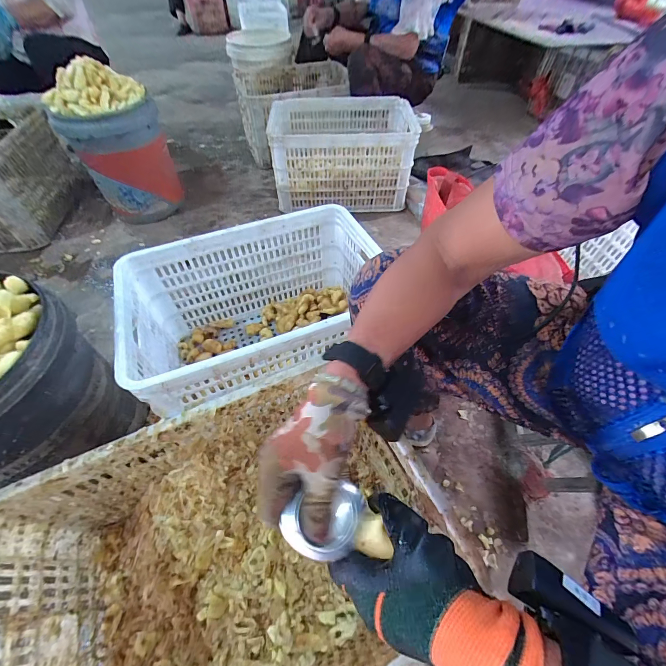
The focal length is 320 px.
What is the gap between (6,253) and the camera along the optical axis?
3.467 ft

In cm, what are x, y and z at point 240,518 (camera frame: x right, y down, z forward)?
(-15.3, 30.6, 52.5)

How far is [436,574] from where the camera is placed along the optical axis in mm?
209

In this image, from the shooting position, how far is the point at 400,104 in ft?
4.142

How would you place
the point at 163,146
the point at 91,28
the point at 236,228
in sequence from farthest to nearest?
the point at 91,28 > the point at 163,146 > the point at 236,228

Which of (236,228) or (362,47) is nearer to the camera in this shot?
(236,228)

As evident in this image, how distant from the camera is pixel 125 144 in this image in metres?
0.983

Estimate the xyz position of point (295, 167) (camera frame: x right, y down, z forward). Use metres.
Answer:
(-0.132, -0.579, 1.109)

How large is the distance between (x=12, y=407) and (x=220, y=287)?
468mm

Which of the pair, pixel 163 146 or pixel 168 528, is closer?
pixel 168 528

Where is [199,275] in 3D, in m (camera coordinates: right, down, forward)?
(-0.320, -0.137, 0.761)

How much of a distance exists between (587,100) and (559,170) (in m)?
0.037

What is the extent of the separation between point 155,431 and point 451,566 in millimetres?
395

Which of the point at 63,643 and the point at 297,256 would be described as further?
the point at 297,256

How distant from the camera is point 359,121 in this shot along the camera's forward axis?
1278 millimetres

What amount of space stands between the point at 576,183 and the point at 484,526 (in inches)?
24.81

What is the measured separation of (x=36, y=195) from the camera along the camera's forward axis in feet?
3.529

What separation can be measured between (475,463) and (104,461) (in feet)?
2.199

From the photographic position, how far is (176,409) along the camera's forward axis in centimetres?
56.8

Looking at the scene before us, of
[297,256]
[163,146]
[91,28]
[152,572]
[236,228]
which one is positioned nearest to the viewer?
[152,572]

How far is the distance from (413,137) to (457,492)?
104.9 cm

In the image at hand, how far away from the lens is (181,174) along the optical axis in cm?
130.3

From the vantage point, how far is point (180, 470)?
514 mm
